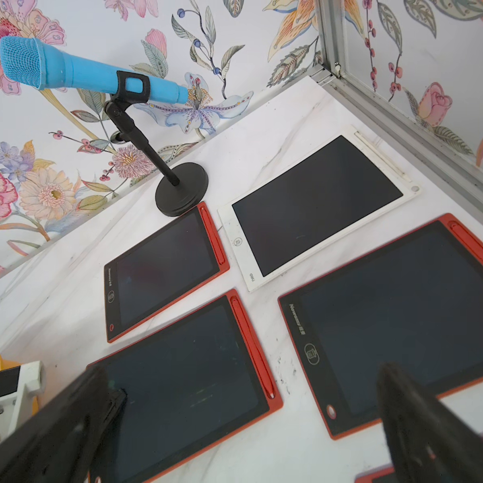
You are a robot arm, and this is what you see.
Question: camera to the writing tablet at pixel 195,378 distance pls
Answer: It's roughly 341 millimeters from the lens.

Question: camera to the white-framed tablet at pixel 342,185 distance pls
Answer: It's roughly 391 millimeters from the lens.

